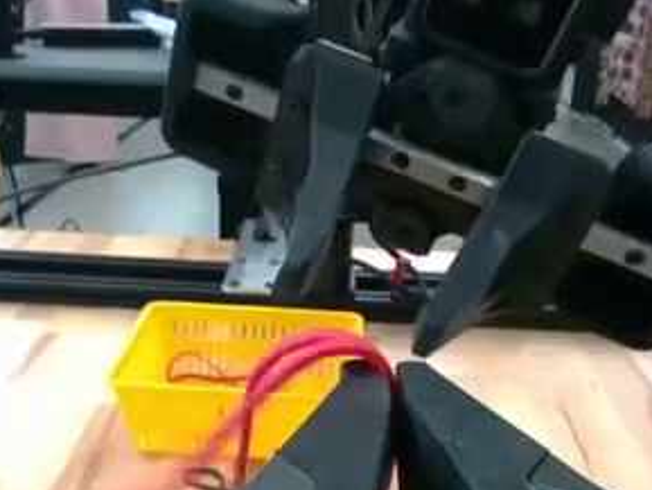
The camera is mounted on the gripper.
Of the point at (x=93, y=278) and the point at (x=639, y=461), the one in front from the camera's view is the point at (x=639, y=461).
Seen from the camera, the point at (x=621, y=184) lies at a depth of 22 cm.
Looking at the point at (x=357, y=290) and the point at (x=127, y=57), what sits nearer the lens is the point at (x=357, y=290).
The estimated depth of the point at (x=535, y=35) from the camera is 22 cm.
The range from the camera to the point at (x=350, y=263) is 63 cm.
